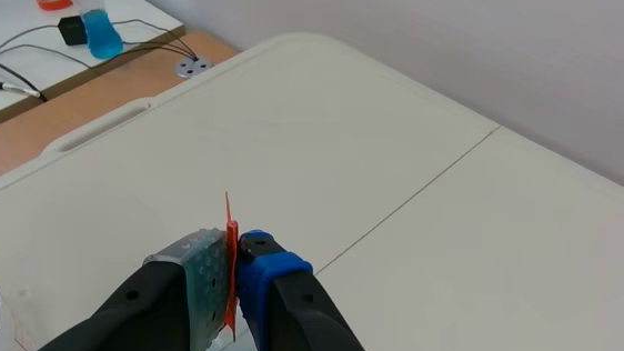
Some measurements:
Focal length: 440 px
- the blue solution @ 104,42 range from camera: 89 centimetres
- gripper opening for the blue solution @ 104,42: 6 centimetres
